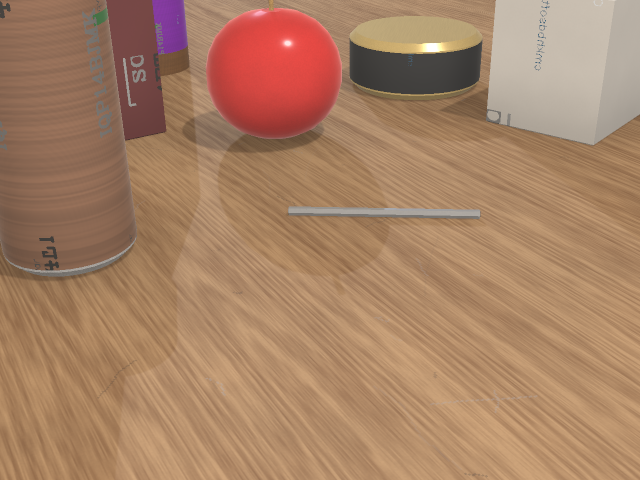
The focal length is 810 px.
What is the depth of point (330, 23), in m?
0.696
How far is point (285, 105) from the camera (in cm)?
41.1
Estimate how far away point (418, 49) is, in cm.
48.6
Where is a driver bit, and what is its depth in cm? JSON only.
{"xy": [384, 212], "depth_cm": 35.5}
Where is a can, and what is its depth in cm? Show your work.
Location: (415, 57)
Edge pixels: (349, 58), (480, 58)
Size in the image = 480 - 349 = 131 px
True size ≈ 8.2 cm
Distance from the camera = focal length * true size / size in the image = 810 * 8.2 / 131 = 50.7 cm
